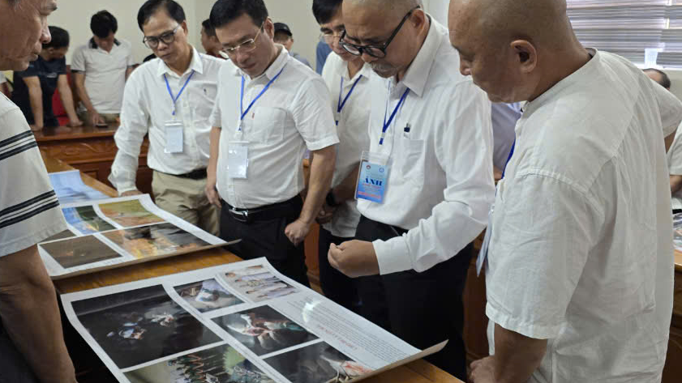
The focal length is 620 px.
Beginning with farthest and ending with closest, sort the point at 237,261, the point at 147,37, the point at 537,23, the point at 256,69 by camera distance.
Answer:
the point at 147,37
the point at 256,69
the point at 237,261
the point at 537,23

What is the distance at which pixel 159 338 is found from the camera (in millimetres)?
1293

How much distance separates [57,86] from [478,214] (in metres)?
6.78

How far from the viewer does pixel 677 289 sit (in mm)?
2272

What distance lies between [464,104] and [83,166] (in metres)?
4.11

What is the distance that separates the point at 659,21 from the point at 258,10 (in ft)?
8.82

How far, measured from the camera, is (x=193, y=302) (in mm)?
1503

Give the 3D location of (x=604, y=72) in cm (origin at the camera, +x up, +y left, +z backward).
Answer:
(20, -44, -106)

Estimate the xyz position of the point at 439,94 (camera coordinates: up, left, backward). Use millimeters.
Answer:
(270, -269, -1730)

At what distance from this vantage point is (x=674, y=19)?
3.75 meters

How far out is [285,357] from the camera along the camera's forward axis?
123 centimetres

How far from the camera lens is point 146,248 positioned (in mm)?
1884

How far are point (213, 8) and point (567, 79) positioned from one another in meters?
1.72

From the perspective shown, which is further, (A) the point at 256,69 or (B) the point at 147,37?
(B) the point at 147,37

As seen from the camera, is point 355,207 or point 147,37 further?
point 147,37

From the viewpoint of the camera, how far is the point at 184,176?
3.07 metres

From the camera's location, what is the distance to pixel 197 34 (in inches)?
351

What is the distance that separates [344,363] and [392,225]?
27.7 inches

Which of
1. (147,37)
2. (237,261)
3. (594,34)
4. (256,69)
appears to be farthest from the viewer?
(594,34)

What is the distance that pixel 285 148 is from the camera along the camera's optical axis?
245 centimetres

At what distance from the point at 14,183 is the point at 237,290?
665mm

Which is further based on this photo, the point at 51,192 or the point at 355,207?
the point at 355,207

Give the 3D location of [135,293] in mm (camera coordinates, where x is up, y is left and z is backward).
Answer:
(-253, 512, -1536)
